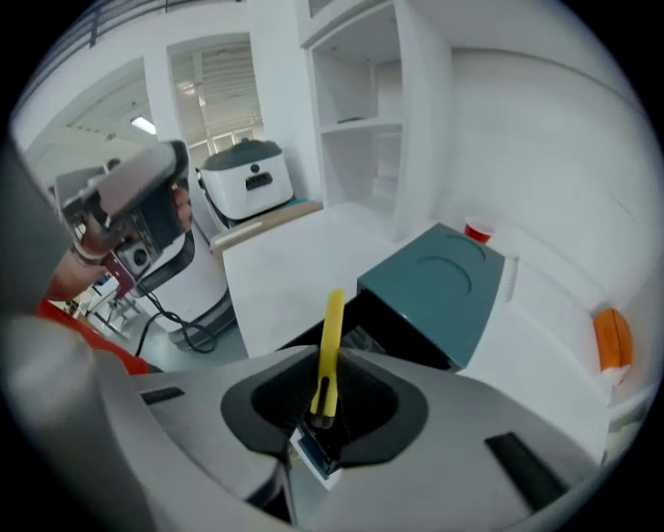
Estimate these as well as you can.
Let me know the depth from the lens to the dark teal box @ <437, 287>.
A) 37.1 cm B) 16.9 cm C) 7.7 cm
B) 16.9 cm
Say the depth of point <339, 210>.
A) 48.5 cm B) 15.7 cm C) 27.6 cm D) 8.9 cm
A) 48.5 cm
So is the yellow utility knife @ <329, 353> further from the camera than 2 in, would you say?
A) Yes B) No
A) Yes
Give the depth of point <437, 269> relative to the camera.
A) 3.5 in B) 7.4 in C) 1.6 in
B) 7.4 in
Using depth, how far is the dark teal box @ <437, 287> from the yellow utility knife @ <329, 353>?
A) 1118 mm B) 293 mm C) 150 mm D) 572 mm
C) 150 mm
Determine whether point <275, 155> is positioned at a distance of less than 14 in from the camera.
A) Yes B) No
B) No
